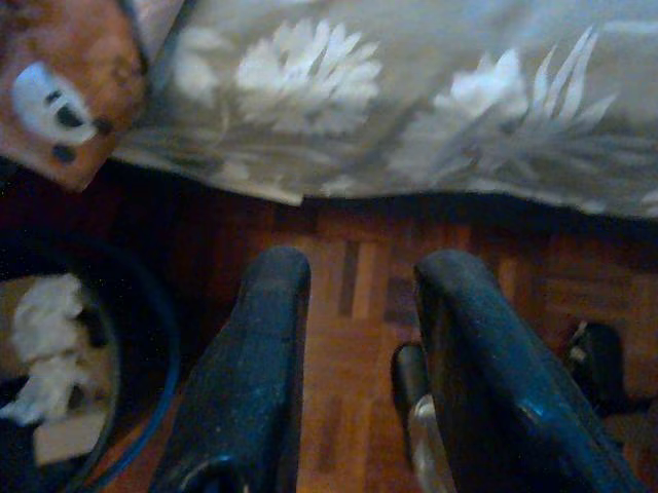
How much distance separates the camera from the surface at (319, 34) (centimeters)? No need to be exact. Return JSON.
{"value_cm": 28}
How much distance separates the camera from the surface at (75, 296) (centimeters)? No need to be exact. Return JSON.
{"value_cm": 47}
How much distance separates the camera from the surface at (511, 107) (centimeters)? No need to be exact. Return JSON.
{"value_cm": 28}
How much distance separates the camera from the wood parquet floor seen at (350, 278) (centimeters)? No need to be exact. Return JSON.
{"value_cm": 69}
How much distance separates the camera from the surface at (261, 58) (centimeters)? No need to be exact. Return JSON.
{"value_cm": 29}
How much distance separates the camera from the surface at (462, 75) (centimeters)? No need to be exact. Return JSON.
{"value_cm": 28}
